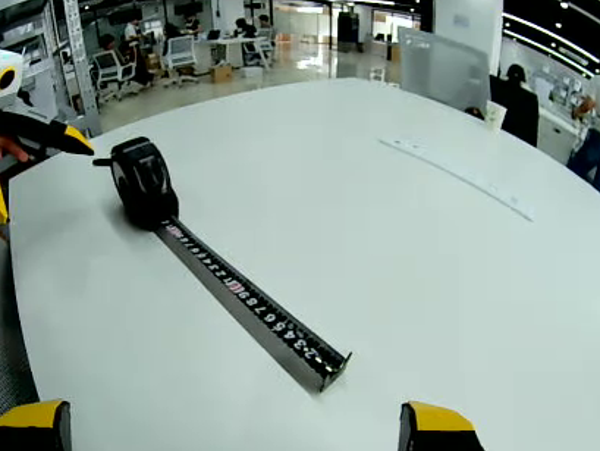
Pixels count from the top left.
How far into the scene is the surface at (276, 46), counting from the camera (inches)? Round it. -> Around 187 inches.
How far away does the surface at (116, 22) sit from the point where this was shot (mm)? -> Around 4049 millimetres.
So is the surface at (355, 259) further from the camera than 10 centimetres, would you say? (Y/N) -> Y.
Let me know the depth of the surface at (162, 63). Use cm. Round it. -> Around 421 centimetres.
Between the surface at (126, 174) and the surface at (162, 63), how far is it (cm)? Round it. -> Around 512 centimetres.
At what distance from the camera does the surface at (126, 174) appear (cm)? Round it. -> Around 27 centimetres.
